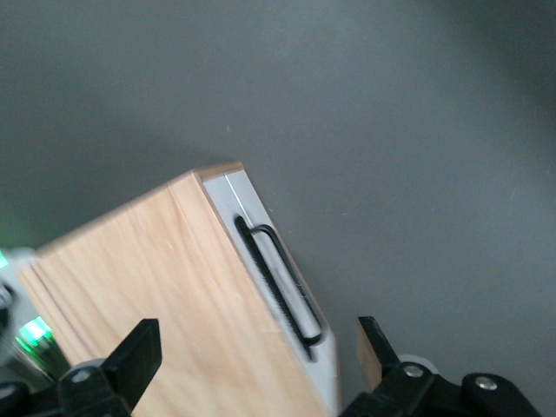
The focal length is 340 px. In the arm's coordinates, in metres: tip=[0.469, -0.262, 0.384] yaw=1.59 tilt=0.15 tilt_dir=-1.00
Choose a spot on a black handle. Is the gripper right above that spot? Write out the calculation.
Black handle: at (246, 232)
Going straight down, the gripper lands at: (305, 209)
Gap right in the image ≈ -0.061 m
Gap up in the image ≈ 0.000 m
Image right, in the arm's axes = (cos(yaw), sin(yaw)) = (cos(1.59), sin(1.59)) = (-0.019, 1.000)
Image up, in the arm's axes = (-sin(yaw), cos(yaw)) = (-1.000, -0.019)
Move = gap right * image right + gap up * image up = -0.061 * (-0.019, 1.000) + 0.000 * (-1.000, -0.019) = (0.001, -0.061) m
Goal = tip + move = (0.469, -0.262) + (0.001, -0.061) = (0.470, -0.323) m
Length of the move = sqrt(0.001^2 + (-0.061)^2) = 0.061 m
Lined up (within 0.02 m)? 0.061 >= 0.02, so no
